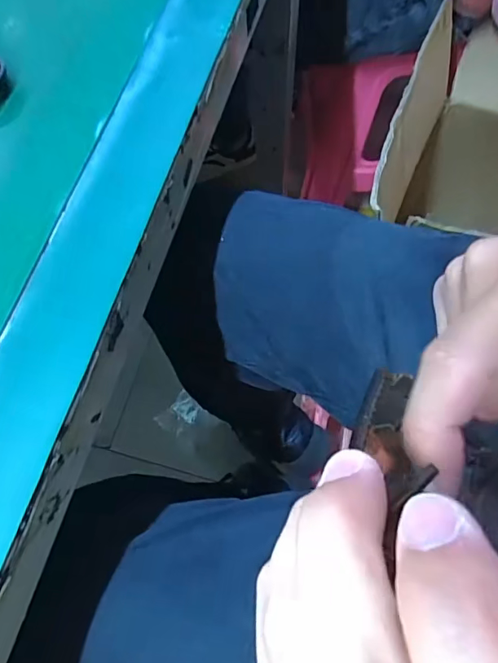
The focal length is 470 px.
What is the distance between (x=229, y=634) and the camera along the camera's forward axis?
0.302 metres

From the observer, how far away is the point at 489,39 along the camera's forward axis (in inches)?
27.28

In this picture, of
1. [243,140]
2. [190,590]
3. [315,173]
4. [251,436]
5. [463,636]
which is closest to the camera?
[463,636]

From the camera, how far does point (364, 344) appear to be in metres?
0.365

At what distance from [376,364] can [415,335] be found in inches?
1.47

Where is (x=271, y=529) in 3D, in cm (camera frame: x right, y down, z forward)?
(1.7, 14.5, 35.6)

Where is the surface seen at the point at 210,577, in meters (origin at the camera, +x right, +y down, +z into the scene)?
(-0.024, 0.161, 0.319)

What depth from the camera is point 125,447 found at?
94.7 cm

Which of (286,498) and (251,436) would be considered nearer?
(286,498)

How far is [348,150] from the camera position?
3.807ft

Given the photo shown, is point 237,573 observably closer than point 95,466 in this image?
Yes

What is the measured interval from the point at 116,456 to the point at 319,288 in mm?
725

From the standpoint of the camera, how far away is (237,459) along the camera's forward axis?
40.66 inches

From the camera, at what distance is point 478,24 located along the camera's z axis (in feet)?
2.191

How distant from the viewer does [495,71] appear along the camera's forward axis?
710 mm

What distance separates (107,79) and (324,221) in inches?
32.43

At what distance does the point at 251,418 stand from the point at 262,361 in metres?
0.338

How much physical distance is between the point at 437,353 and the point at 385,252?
24.8 cm

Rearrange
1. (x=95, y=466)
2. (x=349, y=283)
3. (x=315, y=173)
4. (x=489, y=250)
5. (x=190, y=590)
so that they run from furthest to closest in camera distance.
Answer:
(x=315, y=173), (x=95, y=466), (x=349, y=283), (x=190, y=590), (x=489, y=250)

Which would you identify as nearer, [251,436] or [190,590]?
[190,590]

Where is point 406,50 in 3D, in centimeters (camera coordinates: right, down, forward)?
(23.8, -42.3, 68.8)

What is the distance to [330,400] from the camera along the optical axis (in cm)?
42.4

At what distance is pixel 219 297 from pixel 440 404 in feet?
0.898
